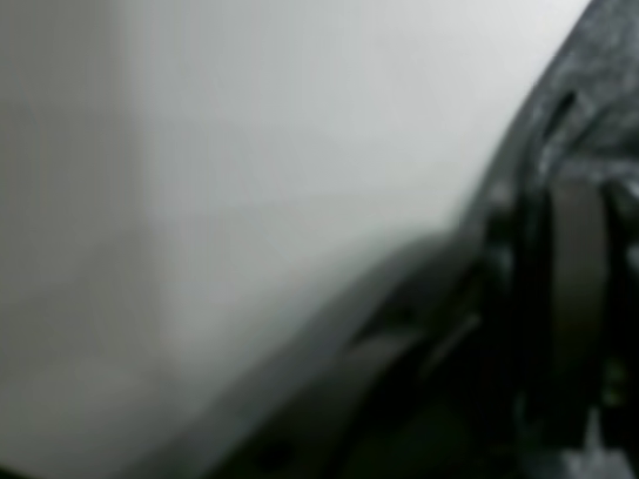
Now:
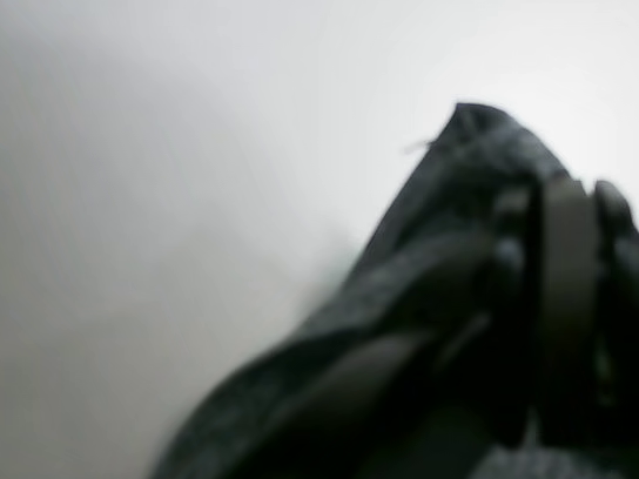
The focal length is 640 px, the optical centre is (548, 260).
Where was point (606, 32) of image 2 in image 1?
out of view
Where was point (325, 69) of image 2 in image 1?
out of view
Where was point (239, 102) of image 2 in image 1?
out of view
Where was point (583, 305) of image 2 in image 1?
on the gripper
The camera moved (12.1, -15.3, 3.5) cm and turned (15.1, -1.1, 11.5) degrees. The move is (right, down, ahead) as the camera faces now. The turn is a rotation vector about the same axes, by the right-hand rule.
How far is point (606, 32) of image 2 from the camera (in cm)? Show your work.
Same point in image 1: out of view, so can't triangulate
Depth by eye ≈ 20.5 cm
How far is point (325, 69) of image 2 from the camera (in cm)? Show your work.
Same point in image 1: out of view, so can't triangulate
Depth by eye ≈ 17.6 cm
